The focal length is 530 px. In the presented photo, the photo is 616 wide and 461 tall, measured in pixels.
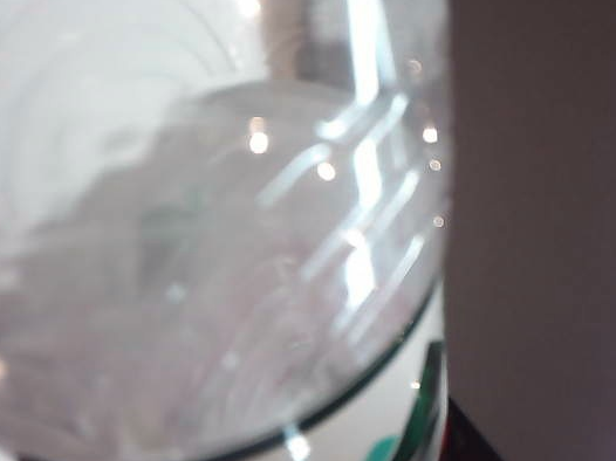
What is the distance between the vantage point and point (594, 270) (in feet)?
1.155

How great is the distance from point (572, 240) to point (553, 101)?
0.312ft

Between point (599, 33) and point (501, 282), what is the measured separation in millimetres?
177

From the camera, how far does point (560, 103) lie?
1.138 feet

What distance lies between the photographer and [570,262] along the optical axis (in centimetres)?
35.6

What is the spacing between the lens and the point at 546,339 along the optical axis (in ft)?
1.204

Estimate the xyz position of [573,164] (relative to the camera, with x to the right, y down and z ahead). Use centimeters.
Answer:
(17.8, -4.4, 34.9)

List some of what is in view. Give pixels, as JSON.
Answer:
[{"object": "mineral water bottle", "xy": [200, 280]}]

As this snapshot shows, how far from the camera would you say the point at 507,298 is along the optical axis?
1.221 feet

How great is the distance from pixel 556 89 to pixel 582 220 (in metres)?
0.090

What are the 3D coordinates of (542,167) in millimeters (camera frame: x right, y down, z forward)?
(160, -43, 355)

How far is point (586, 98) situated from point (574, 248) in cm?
10.0

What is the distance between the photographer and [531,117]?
354 mm

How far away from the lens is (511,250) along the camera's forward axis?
367mm

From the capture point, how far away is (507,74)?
1.164ft
